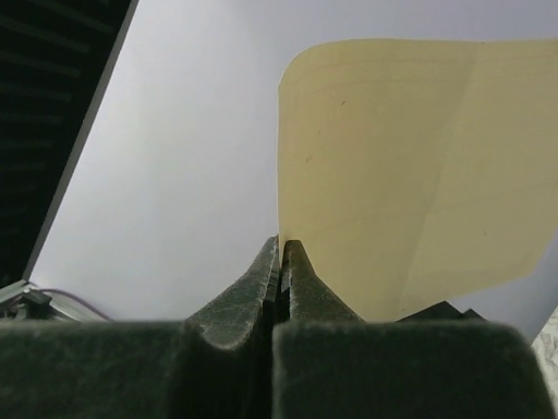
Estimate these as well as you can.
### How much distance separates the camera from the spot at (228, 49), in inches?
30.8 inches

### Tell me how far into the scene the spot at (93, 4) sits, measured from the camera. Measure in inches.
95.2 inches

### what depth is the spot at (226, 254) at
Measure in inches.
33.7 inches

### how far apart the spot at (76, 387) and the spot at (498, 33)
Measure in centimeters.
82.2 centimeters

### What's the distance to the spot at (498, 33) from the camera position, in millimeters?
688 millimeters

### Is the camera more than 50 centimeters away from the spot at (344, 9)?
yes

